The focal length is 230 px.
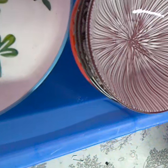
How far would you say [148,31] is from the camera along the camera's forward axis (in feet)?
0.66

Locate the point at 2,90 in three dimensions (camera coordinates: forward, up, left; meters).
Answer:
(0.218, -0.005, 0.061)

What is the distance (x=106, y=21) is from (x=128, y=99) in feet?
0.20

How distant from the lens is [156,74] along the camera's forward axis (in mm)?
201

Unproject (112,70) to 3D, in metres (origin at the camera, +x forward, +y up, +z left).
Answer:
(0.192, 0.010, -0.024)

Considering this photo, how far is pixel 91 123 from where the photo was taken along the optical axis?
0.19 meters

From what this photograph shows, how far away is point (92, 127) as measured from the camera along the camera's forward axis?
0.596 ft

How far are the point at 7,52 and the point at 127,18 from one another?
10.4cm

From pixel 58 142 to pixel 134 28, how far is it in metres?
0.11

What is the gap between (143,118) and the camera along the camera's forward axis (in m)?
0.19

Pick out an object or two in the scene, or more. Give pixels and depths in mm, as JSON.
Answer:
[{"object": "striped bowl", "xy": [144, 35], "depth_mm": 203}]

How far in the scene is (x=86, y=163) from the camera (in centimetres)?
28.5

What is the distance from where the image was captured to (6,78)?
220mm

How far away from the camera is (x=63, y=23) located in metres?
0.22
